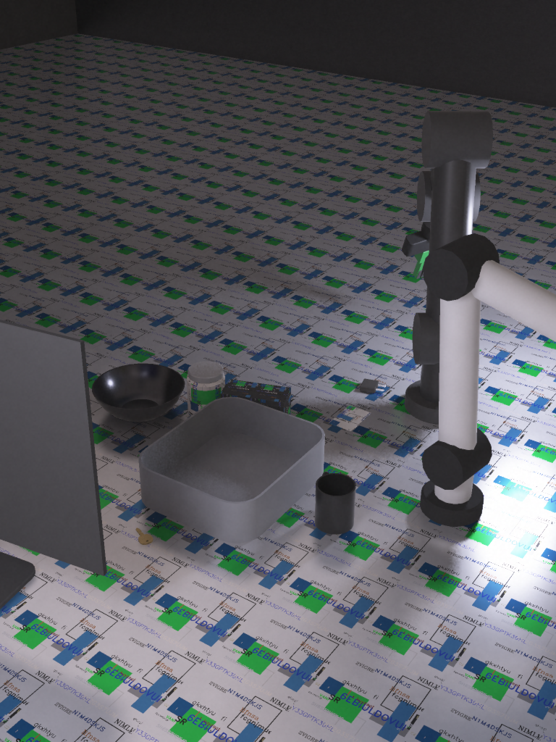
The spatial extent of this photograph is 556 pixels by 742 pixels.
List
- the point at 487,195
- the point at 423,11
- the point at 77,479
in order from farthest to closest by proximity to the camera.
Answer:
the point at 423,11 > the point at 487,195 > the point at 77,479

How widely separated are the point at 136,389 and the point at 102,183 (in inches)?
57.21

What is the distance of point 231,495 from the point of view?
1.785 m

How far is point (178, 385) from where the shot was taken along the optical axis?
2053 mm

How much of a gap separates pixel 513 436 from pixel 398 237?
1101mm

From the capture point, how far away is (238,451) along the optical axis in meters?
1.910

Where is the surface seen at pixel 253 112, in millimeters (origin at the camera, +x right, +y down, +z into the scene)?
(-107, -1111, 4191)

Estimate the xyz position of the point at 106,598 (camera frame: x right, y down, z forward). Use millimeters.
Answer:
(-273, 362, 1547)

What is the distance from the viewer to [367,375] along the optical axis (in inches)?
86.07

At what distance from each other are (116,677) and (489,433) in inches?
36.75

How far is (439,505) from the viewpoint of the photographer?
171.2cm

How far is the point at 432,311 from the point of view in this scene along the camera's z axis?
1.945 meters

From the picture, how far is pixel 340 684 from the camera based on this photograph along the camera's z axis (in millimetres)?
1397

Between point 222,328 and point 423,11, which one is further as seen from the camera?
point 423,11

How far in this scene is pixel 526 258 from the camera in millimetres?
2794

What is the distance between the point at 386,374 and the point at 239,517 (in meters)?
0.670

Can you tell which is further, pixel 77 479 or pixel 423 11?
pixel 423 11

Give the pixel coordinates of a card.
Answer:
(350,418)

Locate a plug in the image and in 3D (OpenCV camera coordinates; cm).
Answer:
[371, 385], at (20.2, 3.2, 211.9)
